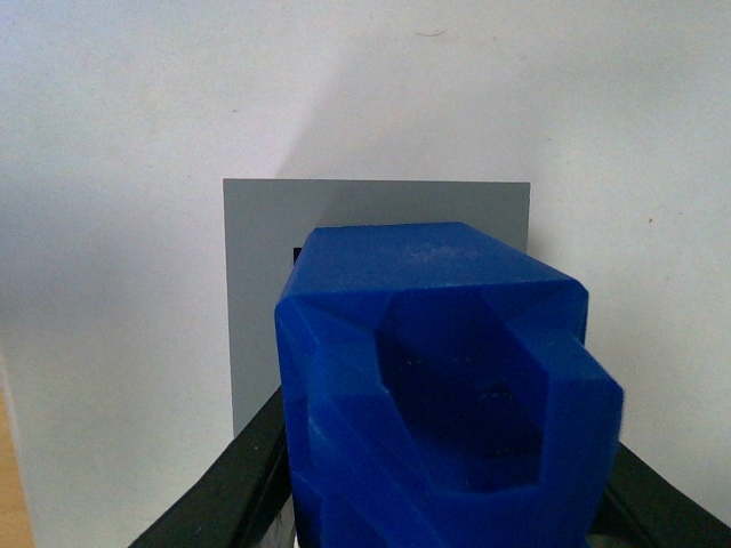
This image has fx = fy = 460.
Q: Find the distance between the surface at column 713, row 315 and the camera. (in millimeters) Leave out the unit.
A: 234
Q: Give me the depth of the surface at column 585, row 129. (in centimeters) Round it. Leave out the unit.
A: 22
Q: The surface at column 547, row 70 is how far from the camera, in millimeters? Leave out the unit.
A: 214
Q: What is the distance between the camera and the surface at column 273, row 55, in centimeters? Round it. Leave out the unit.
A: 20
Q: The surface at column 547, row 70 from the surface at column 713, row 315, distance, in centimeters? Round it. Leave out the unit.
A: 15
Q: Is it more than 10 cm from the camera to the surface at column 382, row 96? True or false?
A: True
